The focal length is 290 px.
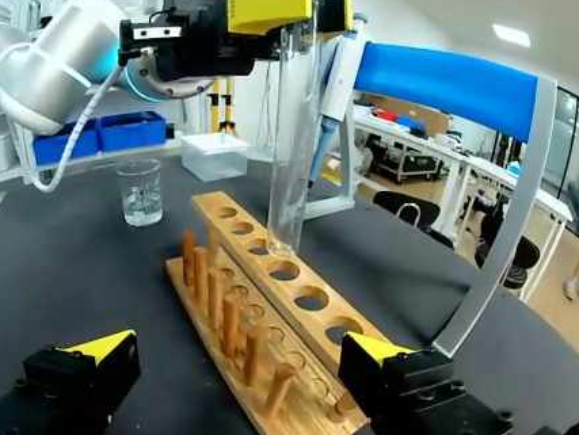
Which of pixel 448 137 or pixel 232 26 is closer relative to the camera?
pixel 232 26

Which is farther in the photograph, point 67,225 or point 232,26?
point 67,225

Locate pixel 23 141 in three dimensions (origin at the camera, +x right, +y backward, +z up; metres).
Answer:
(-1.507, -1.079, 0.489)

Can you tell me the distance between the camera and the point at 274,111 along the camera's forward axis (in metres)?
2.637

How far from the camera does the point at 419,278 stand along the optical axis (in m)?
0.340

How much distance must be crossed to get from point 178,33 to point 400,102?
328.8 centimetres

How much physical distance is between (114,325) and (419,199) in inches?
46.02

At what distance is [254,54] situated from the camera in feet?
0.595

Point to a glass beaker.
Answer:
(141,189)

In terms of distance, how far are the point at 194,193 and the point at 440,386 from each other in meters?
0.472

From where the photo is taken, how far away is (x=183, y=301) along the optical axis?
246 mm

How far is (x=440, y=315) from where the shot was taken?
11.08 inches

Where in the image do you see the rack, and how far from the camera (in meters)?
(270,327), 0.229 meters

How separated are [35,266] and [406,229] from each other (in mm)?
551

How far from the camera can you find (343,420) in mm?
157

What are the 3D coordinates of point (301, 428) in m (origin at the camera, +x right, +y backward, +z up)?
(0.014, -0.150, -0.137)

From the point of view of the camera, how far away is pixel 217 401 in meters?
0.172

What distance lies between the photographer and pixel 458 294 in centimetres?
31.6

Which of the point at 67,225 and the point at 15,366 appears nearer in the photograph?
the point at 15,366
